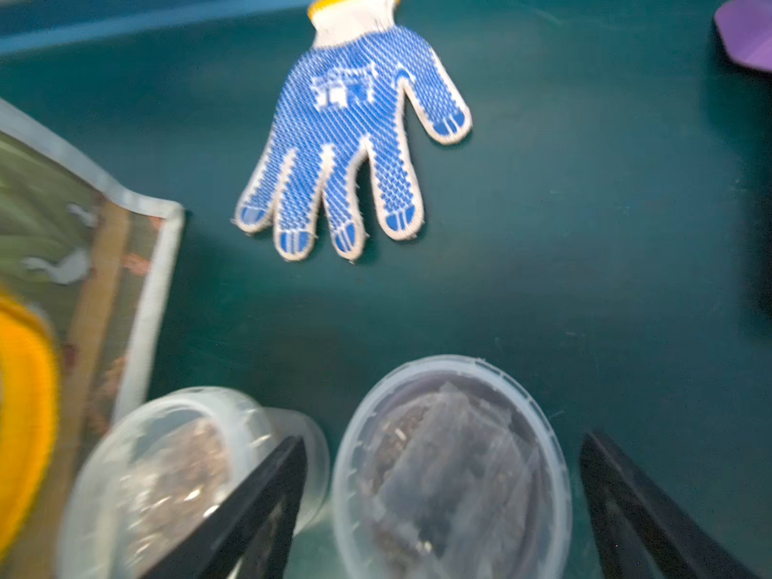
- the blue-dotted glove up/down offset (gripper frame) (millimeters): 114 up
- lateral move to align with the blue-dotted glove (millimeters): 54 left
